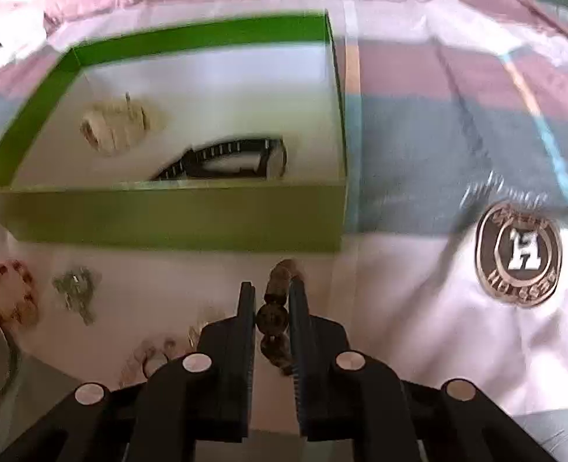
Is a patchwork bed cover in the frame? (Y/N)
Answer: Y
Of the green box at (175, 219) and pixel (170, 247), which lies nearer to the camera?
Answer: The green box at (175, 219)
